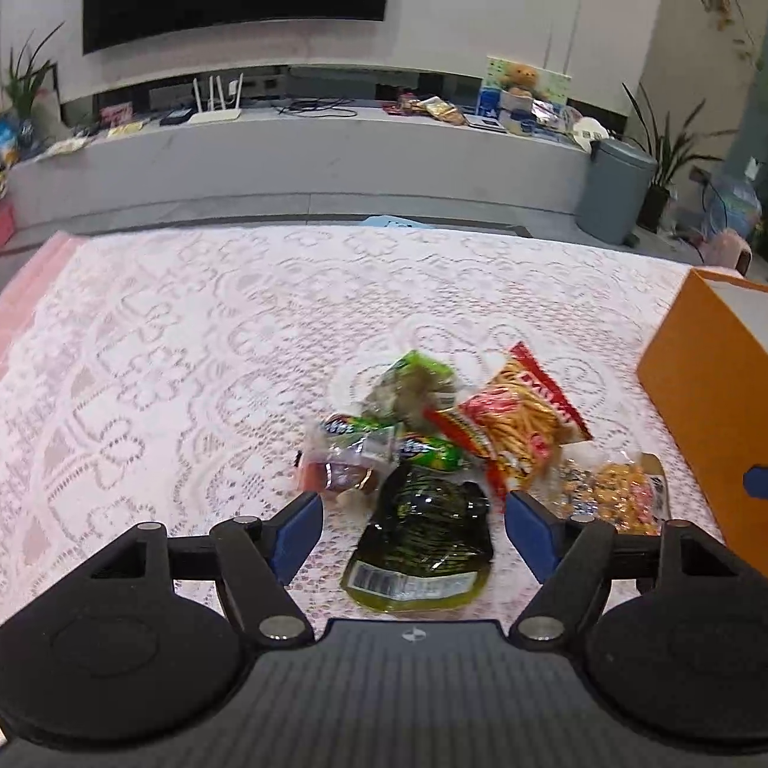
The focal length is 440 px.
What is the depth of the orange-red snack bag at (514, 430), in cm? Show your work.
Actual span ~ 6.3 cm
Edges: (482, 389), (543, 468)
Apparent span = sqrt((543 - 482)**2 + (468 - 389)**2) = 100 px
Distance from the camera = focal length * actual span / apparent span = 440 * 6.3 / 100 = 27.7 cm
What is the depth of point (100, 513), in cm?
21.7
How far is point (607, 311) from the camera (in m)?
0.443
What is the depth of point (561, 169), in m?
1.557
